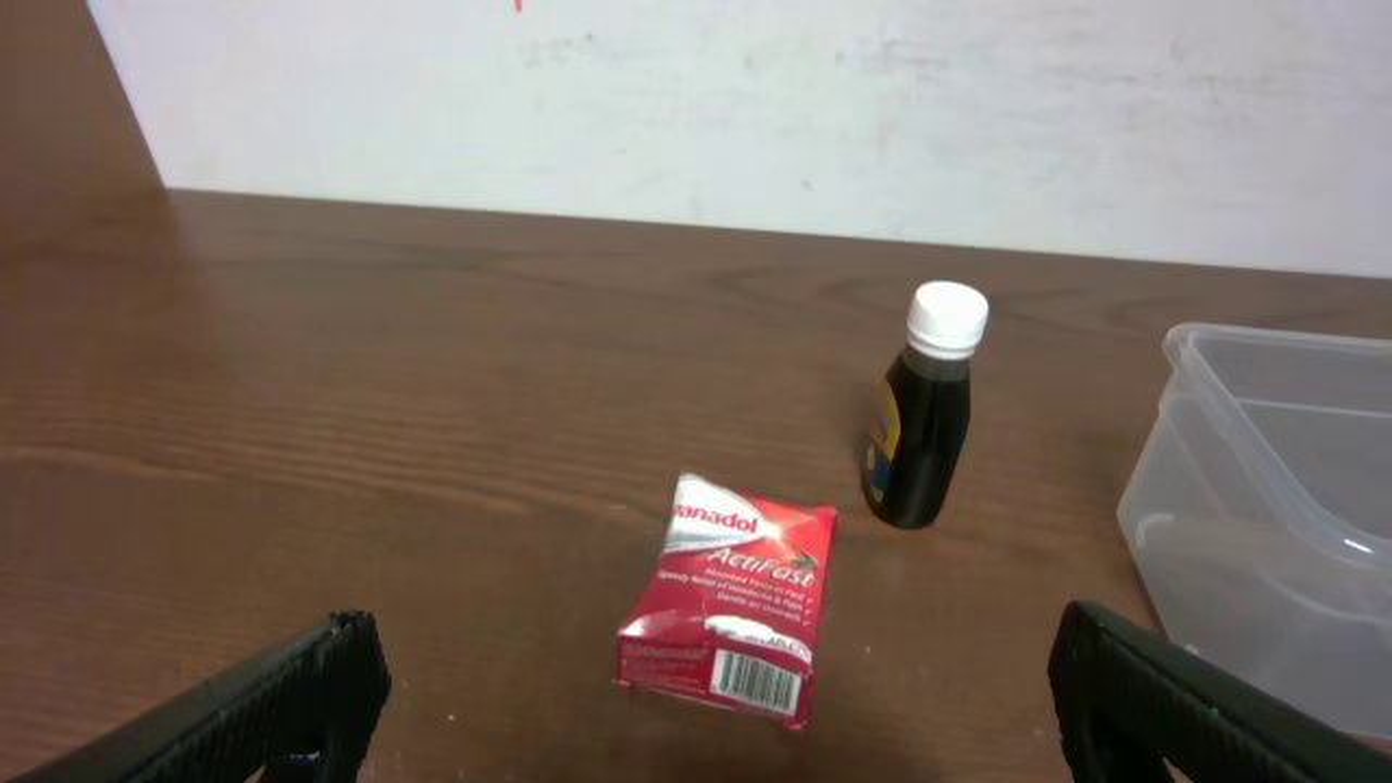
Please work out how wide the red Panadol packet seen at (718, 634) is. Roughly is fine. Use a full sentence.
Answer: The real width of the red Panadol packet seen at (718, 634) is roughly 6 centimeters.
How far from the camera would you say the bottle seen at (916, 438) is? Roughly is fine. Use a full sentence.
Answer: The range from the camera to the bottle seen at (916, 438) is 30 centimeters.
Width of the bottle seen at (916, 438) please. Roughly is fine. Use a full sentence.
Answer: The bottle seen at (916, 438) has a width of 4 centimeters.
